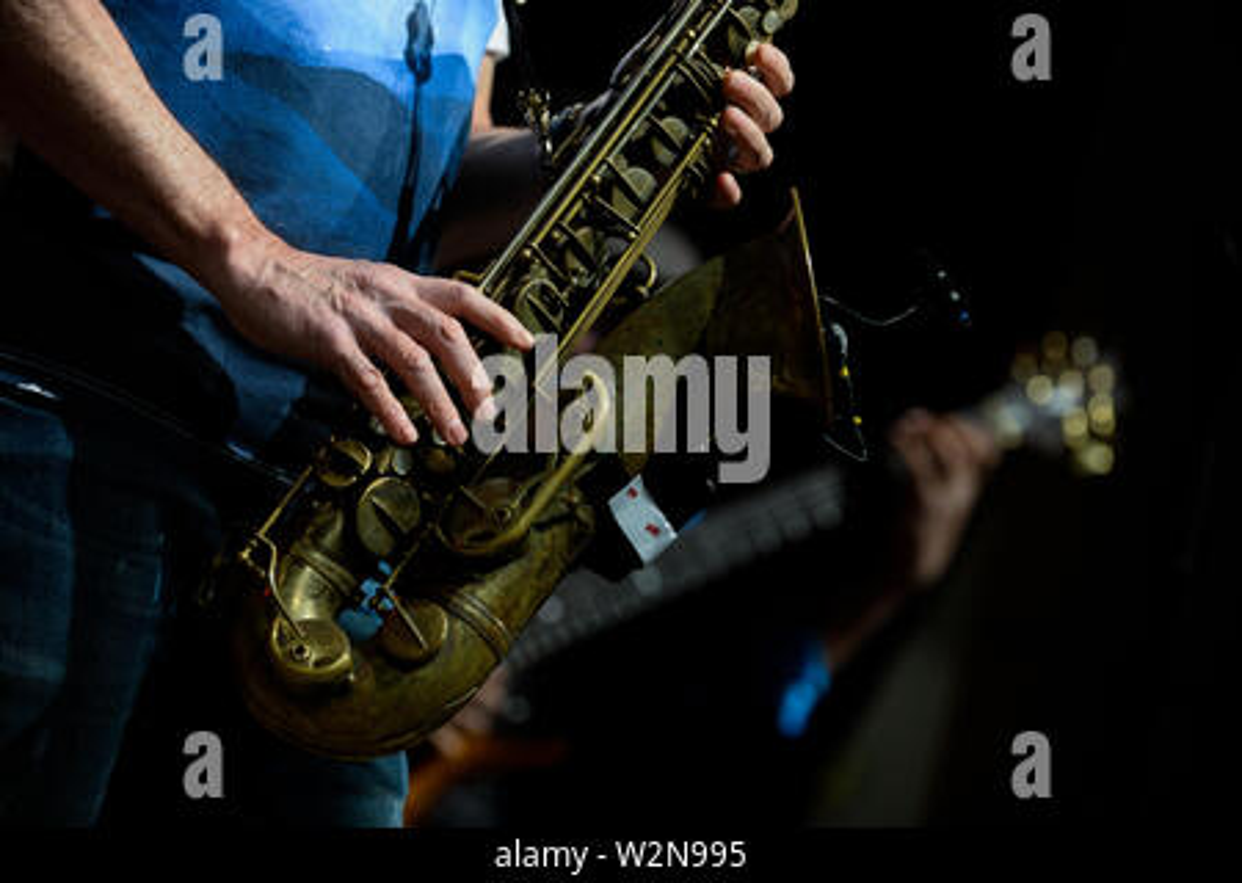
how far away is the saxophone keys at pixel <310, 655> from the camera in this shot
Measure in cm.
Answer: roughly 66.7 centimeters
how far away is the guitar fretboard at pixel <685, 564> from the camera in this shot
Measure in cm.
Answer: roughly 137.7 centimeters
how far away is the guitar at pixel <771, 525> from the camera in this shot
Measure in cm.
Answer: roughly 139.7 centimeters
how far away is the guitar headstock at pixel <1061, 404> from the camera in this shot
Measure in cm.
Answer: roughly 121.9 centimeters
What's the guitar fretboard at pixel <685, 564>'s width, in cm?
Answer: roughly 5.0 centimeters
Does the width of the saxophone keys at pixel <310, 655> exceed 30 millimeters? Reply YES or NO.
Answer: YES
